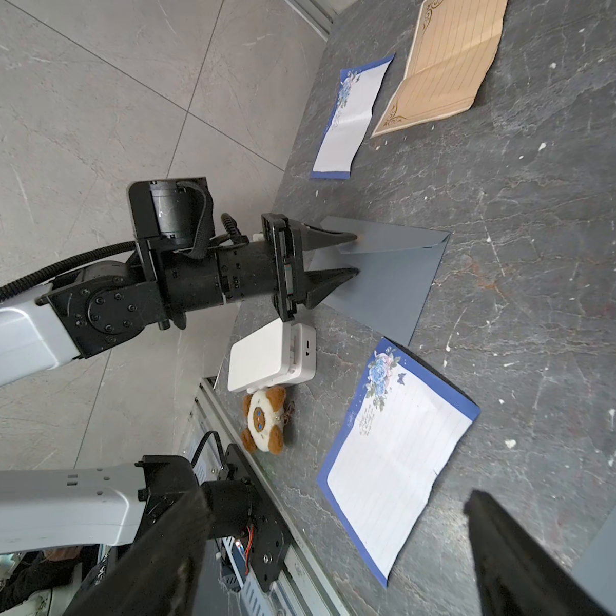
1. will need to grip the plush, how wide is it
59 mm.
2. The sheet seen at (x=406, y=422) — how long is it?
168 mm.
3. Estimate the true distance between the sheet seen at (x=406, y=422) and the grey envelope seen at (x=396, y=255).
162 mm.
